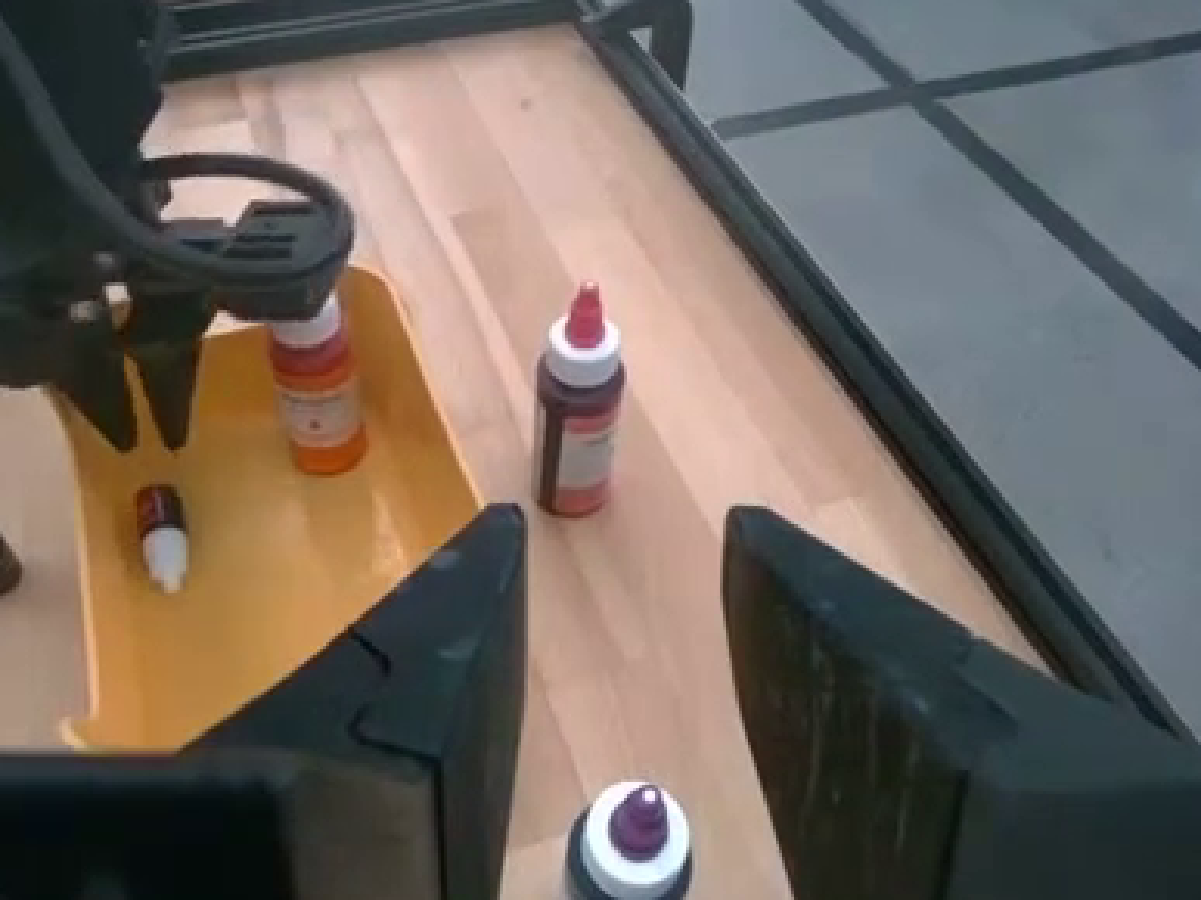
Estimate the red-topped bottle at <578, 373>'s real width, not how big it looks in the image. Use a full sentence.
To grasp the red-topped bottle at <578, 373>, the gripper must open about 3.1 cm.
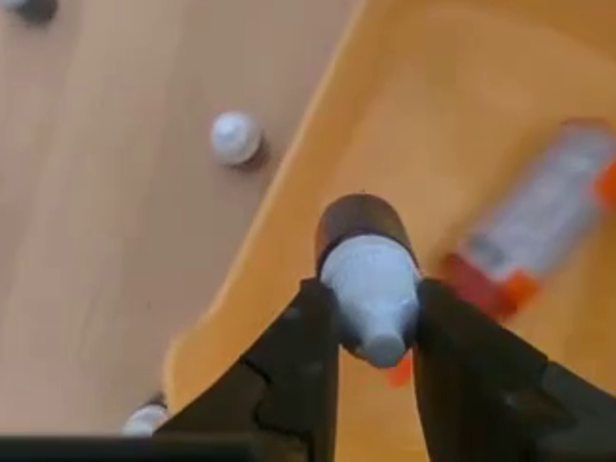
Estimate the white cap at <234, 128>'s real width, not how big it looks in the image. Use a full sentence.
To grasp the white cap at <234, 128>, the gripper must open about 1.9 cm.
